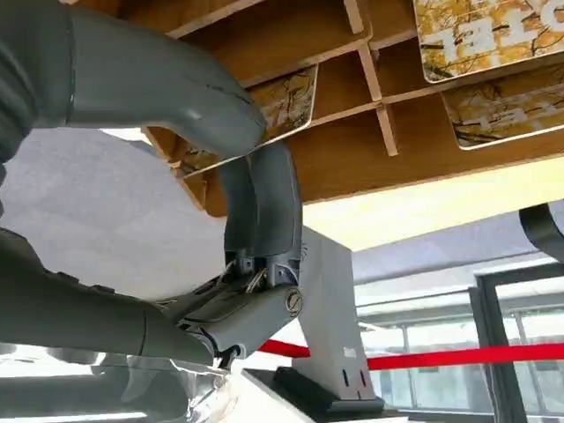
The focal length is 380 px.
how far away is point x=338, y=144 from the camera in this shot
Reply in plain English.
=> It's 17.9cm away.
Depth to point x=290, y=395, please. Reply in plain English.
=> Somewhere near 108.2cm.
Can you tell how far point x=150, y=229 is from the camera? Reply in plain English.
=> It's 221.0cm away.
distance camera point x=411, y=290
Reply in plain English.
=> 289.6cm.
